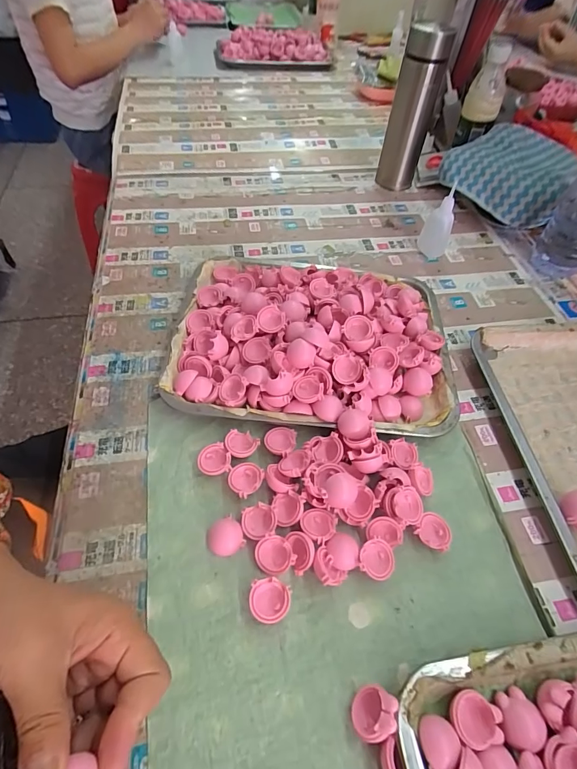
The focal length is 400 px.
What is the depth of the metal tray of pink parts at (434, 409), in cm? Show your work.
Endpoints: (158, 379), (459, 410)
True size ≈ 33.6 cm
Size in pixels = √((459 − 158)² + (410 − 379)²) = 303 px
Depth = focal length × true size / size in pixels = 400 × 33.6 / 303 = 44.4 cm
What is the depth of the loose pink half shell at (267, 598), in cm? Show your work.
Endpoints: (269, 576), (269, 625)
True size ≈ 3.6 cm
Size in pixels = 625 − 576 = 49 px
Depth = focal length × true size / size in pixels = 400 × 3.6 / 49 = 29.4 cm
